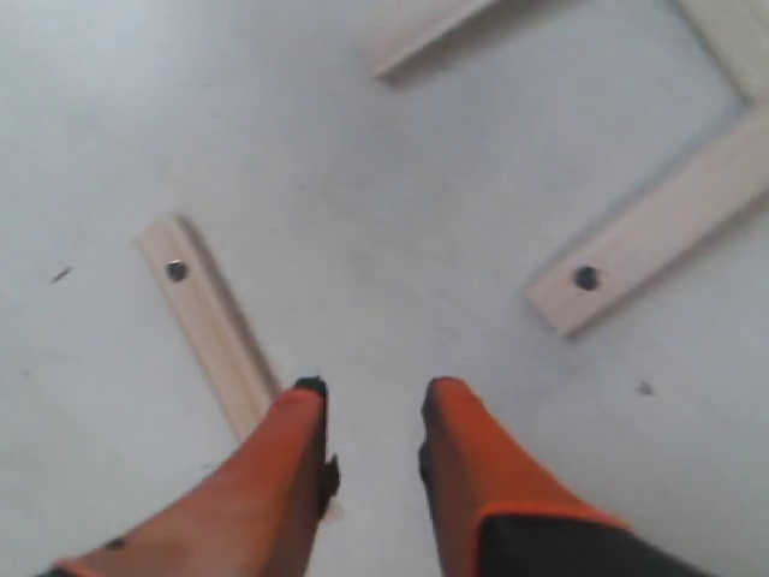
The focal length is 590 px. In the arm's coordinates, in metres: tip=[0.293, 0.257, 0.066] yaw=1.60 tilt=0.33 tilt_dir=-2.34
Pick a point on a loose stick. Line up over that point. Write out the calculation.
Loose stick: at (206, 317)
Where the gripper would land: (432, 332)
Offset right in the image ≈ -0.081 m
Offset up in the image ≈ -0.001 m
Image right, in the arm's axes = (cos(yaw), sin(yaw)) = (cos(1.60), sin(1.60)) = (-0.029, 1.000)
Image up, in the arm's axes = (-sin(yaw), cos(yaw)) = (-1.000, -0.029)
Move = offset right · image right + offset up · image up = -0.081 · (-0.029, 1.000) + (-0.001) · (-1.000, -0.029) = (0.003, -0.081) m
New position = tip + move = (0.293, 0.257) + (0.003, -0.081) = (0.296, 0.176) m
Distance to move = √(0.003² + (-0.081)²) = 0.081 m
Lined up to begin with (within 0.02 m)? 0.081 ≥ 0.02, so no
